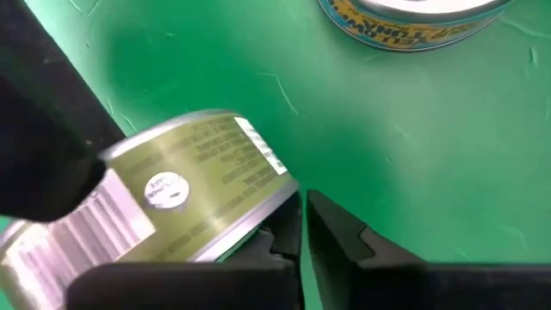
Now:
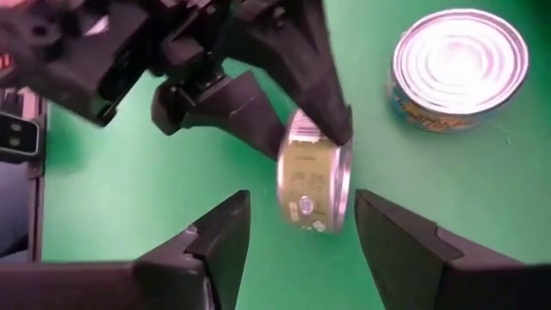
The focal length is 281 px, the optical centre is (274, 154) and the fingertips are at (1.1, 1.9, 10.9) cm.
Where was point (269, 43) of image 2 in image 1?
out of view
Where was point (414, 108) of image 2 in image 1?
[353, 9]
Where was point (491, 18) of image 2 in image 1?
out of view
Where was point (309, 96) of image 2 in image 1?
out of view
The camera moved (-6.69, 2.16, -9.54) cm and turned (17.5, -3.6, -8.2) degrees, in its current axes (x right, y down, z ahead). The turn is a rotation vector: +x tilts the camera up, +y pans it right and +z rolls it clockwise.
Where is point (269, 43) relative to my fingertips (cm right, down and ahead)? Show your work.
Same point in image 1: out of view, so can't triangulate
Estimated depth ≈ 11.4 cm
Right of the camera = (x − centre x) × depth / focal length = (269 − 274) × 11.4 / 281 = -0.2 cm
Down from the camera = (y − centre y) × depth / focal length = (43 − 154) × 11.4 / 281 = -4.5 cm
From the fingertips = (right, down, depth) − fingertips = (-0.2, -4.5, 11.4) − (1.1, 1.9, 10.9) = (-1.3, -6.4, 0.5) cm
If I closed now, would that point be between the fingertips? no
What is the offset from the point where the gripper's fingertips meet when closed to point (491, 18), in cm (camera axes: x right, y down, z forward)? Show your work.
Same point in image 1: out of view, so can't triangulate
Estimated depth ≈ 19.2 cm
Right of the camera ≈ 15.0 cm
Down from the camera ≈ -9.4 cm
From the fingertips = (right, down, depth) − fingertips = (15.0, -9.4, 19.2) − (1.1, 1.9, 10.9) = (13.9, -11.3, 8.3) cm
If I closed now, would that point be between the fingertips? no
